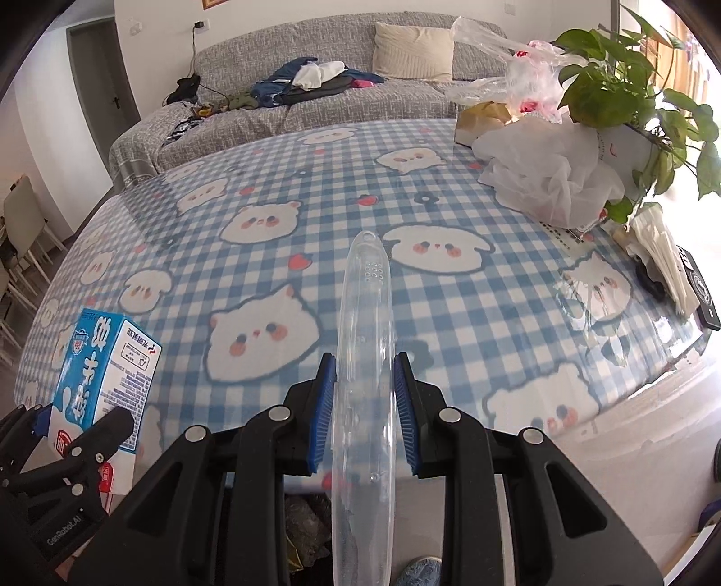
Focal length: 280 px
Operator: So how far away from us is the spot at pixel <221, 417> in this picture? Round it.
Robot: ~7 inches
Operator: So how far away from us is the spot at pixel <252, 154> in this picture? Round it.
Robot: ~18 inches
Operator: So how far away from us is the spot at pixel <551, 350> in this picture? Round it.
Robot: ~7 inches
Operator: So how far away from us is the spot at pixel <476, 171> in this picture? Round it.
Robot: ~14 inches
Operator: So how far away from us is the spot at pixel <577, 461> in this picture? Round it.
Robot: ~5 inches
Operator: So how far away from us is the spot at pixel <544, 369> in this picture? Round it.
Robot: ~7 inches
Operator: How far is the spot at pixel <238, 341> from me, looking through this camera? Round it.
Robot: ~8 inches
